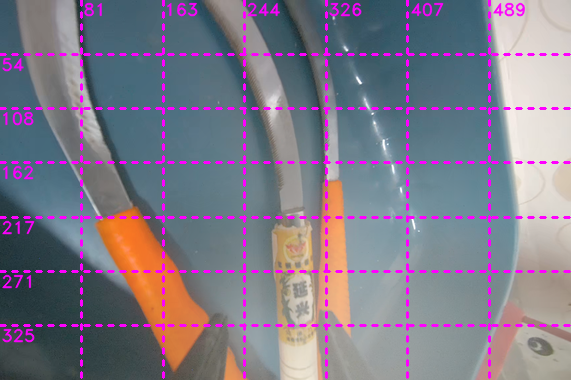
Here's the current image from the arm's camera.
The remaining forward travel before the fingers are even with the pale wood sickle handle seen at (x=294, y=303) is 2.2 cm.
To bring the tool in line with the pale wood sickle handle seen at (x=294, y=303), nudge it right.
